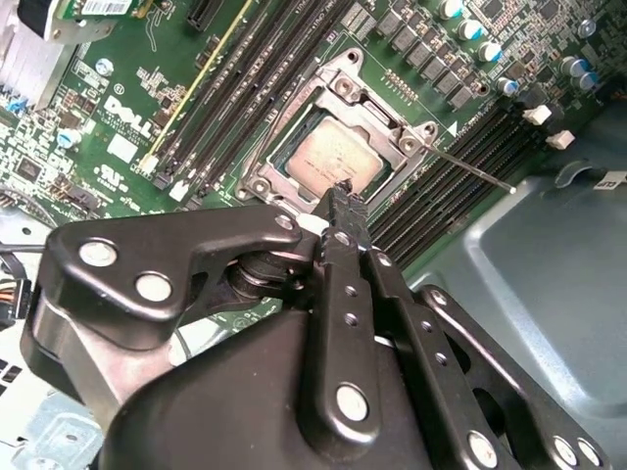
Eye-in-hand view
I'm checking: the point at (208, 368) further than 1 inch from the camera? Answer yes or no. yes
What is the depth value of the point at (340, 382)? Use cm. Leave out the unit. 7
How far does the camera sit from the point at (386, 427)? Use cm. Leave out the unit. 7
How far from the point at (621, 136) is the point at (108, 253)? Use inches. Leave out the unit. 9
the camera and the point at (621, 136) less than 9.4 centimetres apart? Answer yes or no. no
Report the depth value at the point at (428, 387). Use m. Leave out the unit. 0.08
